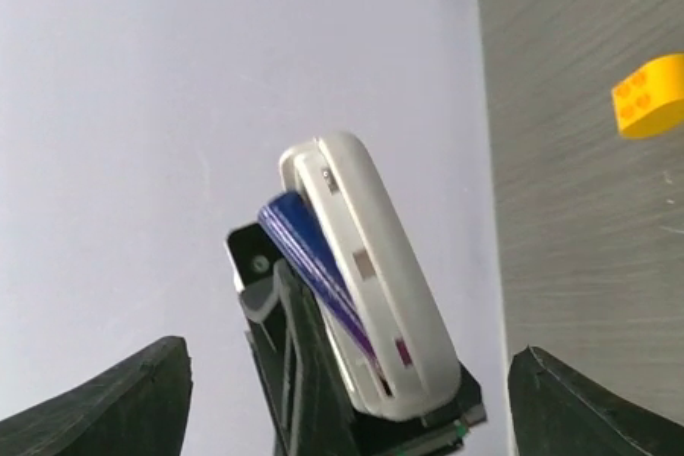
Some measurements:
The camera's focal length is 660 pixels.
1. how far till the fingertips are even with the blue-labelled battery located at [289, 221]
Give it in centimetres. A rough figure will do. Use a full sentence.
The approach depth from the fingertips to the blue-labelled battery located at [289, 221] is about 1 centimetre.
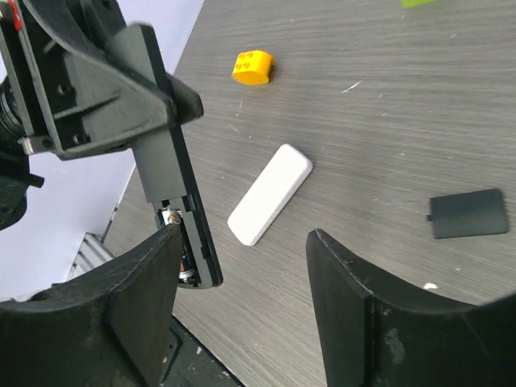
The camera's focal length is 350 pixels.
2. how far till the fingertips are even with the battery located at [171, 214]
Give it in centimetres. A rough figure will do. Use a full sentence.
The approach depth from the fingertips to the battery located at [171, 214] is about 4 centimetres.
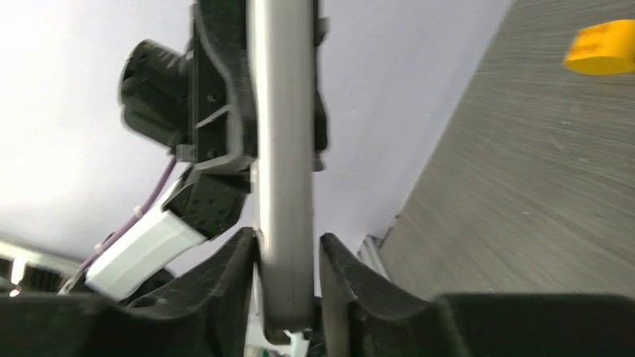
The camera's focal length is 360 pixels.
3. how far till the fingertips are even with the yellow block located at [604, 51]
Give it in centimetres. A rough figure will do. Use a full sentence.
The approach depth from the fingertips to the yellow block located at [604, 51] is about 21 centimetres.
